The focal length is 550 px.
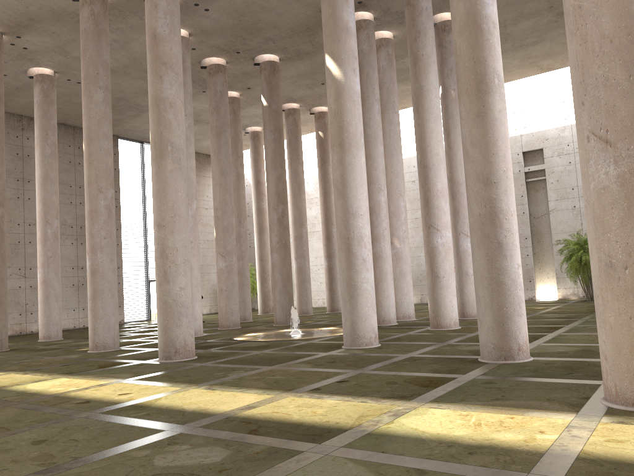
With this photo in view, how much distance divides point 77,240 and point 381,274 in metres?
17.8

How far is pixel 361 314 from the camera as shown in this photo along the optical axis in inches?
481

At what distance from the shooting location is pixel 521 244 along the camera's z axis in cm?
2724

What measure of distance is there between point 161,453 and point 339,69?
9.80m

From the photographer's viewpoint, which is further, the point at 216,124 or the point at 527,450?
the point at 216,124

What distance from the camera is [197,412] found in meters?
6.74

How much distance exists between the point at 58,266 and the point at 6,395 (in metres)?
13.2

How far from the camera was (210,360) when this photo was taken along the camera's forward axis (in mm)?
11712

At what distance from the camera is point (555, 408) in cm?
581

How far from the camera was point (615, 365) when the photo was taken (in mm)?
5708

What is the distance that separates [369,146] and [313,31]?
4992 mm

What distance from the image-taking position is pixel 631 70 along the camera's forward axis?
18.8 ft

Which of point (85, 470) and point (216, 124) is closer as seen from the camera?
point (85, 470)

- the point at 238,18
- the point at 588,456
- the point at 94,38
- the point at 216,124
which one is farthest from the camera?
the point at 216,124

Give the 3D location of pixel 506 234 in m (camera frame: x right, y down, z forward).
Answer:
(3.15, -0.06, 9.12)

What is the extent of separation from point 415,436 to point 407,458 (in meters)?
0.63

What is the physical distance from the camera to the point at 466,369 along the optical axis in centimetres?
855

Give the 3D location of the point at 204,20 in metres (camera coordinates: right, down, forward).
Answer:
(-3.78, -7.29, 18.39)

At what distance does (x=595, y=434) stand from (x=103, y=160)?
46.8 ft

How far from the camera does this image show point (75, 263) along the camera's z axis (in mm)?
28087

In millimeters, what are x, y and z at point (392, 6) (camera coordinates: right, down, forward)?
(2528, -7707, 18299)

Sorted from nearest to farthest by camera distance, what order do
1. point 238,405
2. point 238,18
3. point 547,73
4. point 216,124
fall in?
point 238,405
point 238,18
point 216,124
point 547,73

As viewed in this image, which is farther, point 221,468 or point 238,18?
point 238,18
